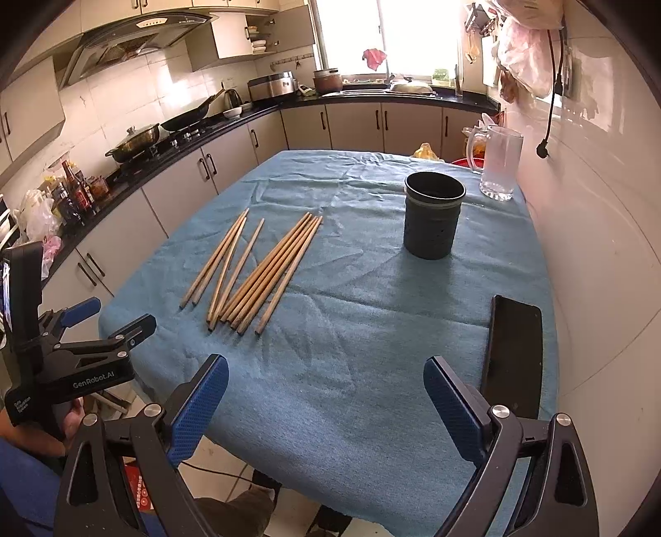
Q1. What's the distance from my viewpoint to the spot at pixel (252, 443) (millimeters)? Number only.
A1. 200

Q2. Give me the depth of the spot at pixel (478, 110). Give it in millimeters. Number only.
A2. 962

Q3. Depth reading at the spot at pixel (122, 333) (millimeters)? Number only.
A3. 149

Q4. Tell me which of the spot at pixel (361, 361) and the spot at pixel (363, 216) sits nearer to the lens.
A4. spot at pixel (361, 361)

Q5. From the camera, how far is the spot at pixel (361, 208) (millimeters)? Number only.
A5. 437

